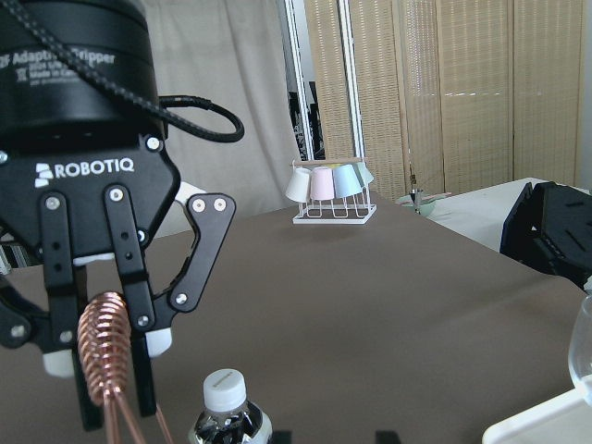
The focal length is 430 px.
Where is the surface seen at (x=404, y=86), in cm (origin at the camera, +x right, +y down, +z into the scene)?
(46.9, -58.6, 186.8)

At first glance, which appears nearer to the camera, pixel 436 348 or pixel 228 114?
pixel 228 114

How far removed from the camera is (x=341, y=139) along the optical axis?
79.09 inches

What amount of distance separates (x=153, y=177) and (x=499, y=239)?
1179 millimetres

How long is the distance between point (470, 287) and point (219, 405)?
0.61 m

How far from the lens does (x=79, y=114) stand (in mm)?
173

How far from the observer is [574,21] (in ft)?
7.01

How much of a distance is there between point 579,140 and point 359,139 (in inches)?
63.20

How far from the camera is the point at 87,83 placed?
0.17 metres

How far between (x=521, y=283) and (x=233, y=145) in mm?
1431

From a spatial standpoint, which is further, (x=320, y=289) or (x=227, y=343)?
(x=320, y=289)

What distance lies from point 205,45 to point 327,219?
1042 mm

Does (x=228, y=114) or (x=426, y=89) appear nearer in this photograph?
(x=228, y=114)

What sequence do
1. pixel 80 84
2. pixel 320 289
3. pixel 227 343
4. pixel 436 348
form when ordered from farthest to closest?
pixel 320 289 → pixel 227 343 → pixel 436 348 → pixel 80 84

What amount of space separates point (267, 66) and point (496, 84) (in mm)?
1179

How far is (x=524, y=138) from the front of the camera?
7.475 feet

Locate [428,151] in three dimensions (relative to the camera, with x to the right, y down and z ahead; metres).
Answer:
(0.649, -0.343, 2.112)

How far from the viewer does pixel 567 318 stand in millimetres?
659

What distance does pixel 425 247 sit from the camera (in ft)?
3.23

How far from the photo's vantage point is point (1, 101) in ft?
0.56

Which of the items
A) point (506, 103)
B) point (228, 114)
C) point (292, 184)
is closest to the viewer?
point (228, 114)

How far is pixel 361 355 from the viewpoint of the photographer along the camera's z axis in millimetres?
654

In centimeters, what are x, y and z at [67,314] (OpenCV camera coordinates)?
(-10.2, 4.2, 19.0)
